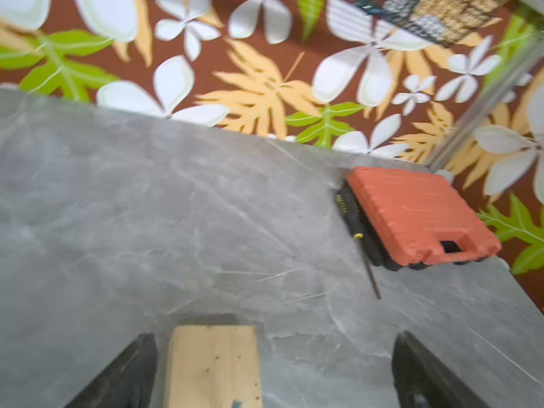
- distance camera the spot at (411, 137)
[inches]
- I'd estimate 29.2 in.
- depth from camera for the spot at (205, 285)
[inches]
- Around 13.4 in.
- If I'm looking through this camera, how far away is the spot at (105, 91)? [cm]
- That's 47.8 cm.
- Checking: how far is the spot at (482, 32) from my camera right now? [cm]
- 56.7 cm from the camera.
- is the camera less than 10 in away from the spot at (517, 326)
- no
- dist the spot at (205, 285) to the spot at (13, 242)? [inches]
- My estimate is 8.0 in.
